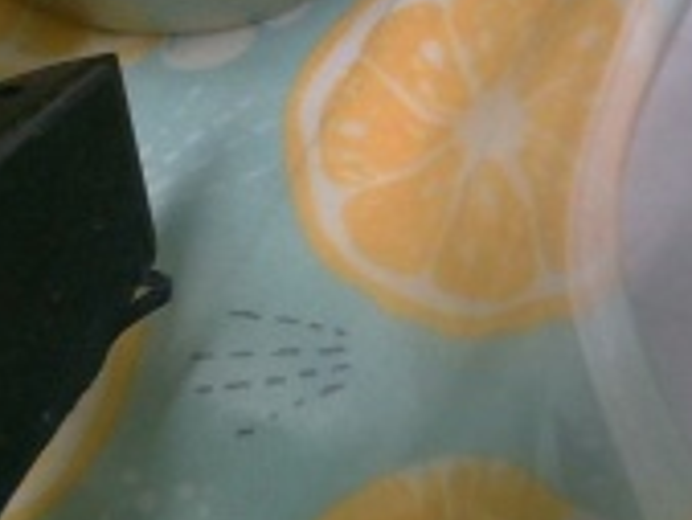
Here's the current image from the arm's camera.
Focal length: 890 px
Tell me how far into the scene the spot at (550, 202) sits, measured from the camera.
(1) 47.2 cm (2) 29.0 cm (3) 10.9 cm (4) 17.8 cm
(3)
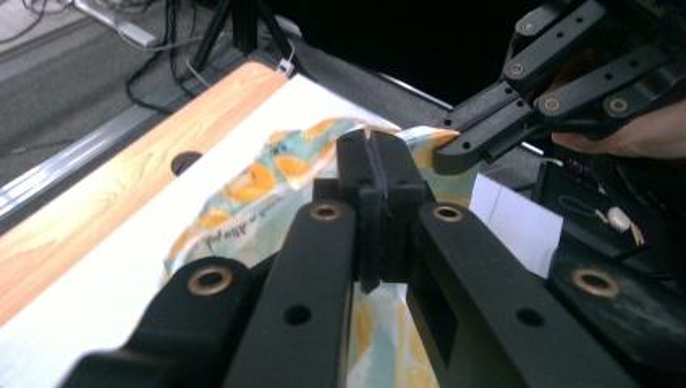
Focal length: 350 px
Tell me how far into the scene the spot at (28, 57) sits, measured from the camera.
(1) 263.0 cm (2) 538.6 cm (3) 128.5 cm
(3)
